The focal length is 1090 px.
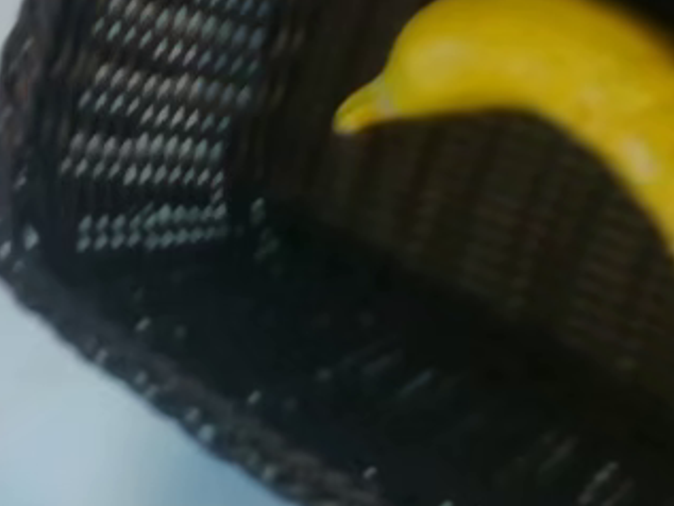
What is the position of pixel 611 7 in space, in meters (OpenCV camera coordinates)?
(0.081, -0.072, 0.317)

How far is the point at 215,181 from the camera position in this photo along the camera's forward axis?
1.382 feet

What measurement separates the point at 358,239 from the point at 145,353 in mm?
98

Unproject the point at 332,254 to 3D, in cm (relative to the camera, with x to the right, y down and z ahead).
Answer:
(-0.2, 0.0, 40.1)

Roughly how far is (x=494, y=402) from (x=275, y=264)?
108mm

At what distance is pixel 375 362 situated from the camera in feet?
1.160

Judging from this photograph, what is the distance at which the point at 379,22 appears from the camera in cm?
39.7

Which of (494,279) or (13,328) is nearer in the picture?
(494,279)

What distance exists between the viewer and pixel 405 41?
352 mm

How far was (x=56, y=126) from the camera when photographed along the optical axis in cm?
37.3

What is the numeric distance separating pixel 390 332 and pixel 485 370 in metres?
0.036

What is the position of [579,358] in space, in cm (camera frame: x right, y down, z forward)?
(7.7, 3.3, 34.1)

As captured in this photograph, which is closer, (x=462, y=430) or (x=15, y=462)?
(x=462, y=430)

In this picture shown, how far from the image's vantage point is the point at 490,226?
366mm

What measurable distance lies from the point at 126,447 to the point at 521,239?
198 millimetres

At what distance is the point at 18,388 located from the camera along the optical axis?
19.67 inches

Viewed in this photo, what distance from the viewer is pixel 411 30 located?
1.150ft

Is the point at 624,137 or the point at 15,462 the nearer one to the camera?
the point at 624,137

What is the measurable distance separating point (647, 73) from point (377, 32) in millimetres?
125

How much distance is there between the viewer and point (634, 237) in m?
0.337
